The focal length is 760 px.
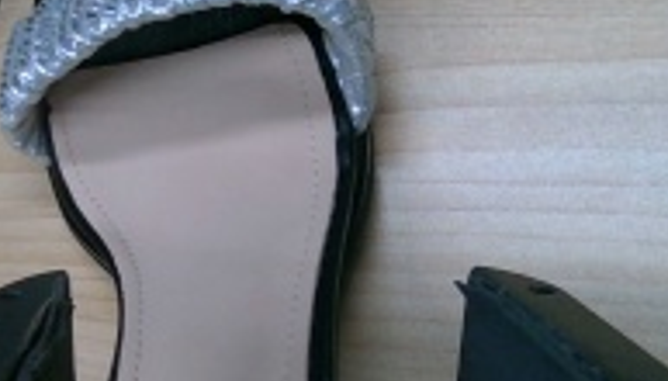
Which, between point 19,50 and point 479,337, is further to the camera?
point 19,50

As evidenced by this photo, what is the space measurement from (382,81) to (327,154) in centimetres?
3.3

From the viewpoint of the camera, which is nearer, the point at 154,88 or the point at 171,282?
the point at 171,282

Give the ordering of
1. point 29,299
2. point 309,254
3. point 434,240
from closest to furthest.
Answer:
point 29,299 → point 309,254 → point 434,240

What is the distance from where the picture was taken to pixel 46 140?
202 millimetres

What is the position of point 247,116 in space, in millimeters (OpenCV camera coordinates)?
(-22, -18, 188)

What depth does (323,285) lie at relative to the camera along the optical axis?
0.152 meters

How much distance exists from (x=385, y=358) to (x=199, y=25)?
0.314 feet

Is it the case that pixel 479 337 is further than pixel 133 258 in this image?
No

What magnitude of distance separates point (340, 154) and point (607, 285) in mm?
63

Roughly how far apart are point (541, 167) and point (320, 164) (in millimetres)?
50

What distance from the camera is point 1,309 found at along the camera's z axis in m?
0.083

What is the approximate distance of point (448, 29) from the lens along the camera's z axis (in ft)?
0.657

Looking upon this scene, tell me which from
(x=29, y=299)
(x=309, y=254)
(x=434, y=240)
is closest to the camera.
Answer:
(x=29, y=299)

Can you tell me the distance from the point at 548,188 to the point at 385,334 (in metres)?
0.048

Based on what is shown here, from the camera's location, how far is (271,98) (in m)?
0.187

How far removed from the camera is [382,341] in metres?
0.174

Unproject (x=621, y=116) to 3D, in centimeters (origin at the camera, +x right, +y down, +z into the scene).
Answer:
(6.2, -1.6, 18.1)

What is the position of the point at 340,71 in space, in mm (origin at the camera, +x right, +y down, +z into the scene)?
(1, -27, 180)

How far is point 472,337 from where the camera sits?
0.099 metres

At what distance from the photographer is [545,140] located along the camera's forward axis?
0.183 metres

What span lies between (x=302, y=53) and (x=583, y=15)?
6.6 centimetres

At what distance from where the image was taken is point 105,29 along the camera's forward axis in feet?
0.549
